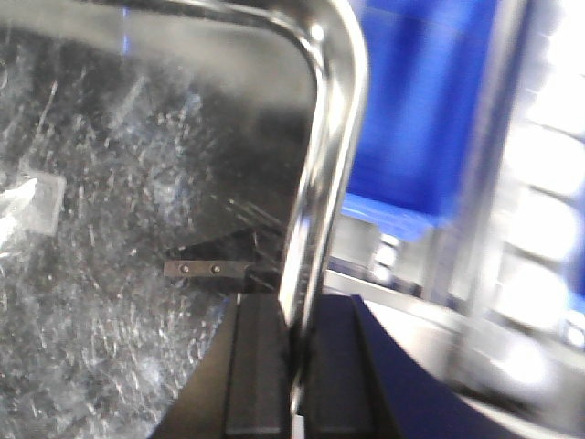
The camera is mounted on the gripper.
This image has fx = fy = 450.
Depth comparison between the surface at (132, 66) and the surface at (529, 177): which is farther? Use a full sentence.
Measured from the camera, the farther of the surface at (132, 66) and the surface at (529, 177) is the surface at (529, 177).

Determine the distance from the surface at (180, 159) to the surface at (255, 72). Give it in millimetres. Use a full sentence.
A string stretched from the surface at (180, 159) to the surface at (255, 72) would measure 40 mm.

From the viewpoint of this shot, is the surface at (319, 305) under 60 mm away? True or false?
false

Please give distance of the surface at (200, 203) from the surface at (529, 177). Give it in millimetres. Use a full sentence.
The actual distance between the surface at (200, 203) and the surface at (529, 177) is close to 189 mm.

